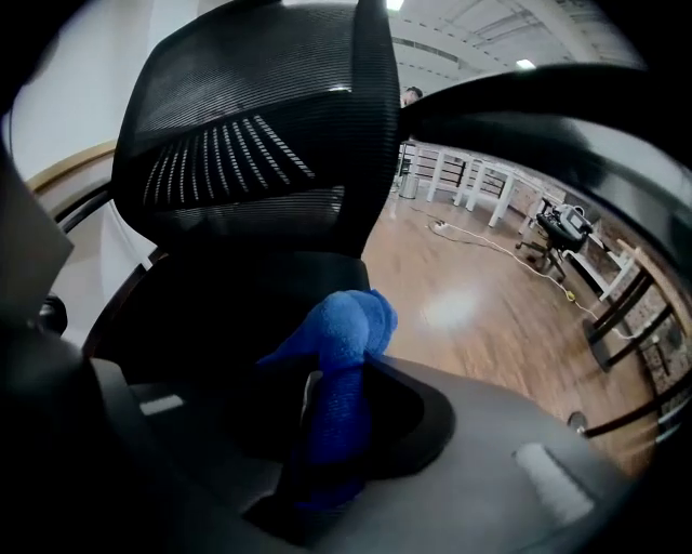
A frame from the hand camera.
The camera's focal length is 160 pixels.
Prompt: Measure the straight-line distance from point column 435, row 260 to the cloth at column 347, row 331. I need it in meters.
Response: 1.170 m.

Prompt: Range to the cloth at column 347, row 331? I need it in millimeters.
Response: 100 mm.

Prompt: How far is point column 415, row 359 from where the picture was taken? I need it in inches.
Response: 22.6 in.

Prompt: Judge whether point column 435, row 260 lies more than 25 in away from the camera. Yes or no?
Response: Yes.

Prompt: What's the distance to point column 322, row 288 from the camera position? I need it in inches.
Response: 9.0 in.

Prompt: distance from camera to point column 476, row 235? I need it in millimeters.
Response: 1417 mm.

